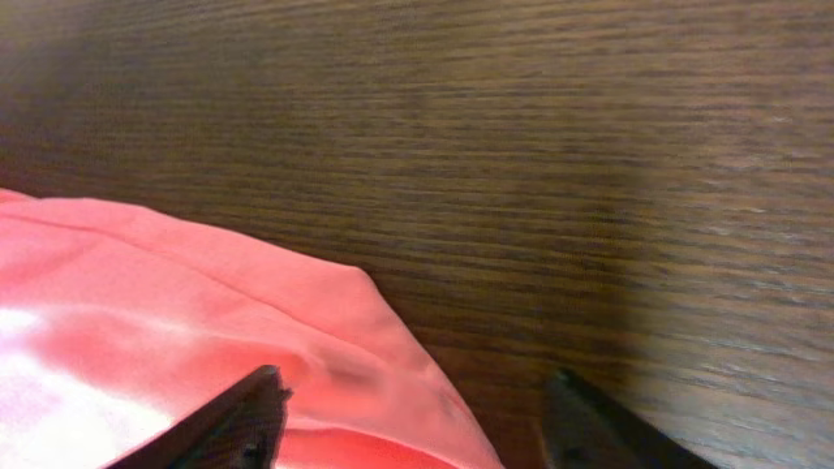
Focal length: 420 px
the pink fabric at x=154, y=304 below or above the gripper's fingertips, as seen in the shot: above
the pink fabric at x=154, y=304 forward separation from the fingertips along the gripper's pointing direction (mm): 30
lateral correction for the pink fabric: left
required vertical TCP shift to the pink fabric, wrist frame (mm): 2 up
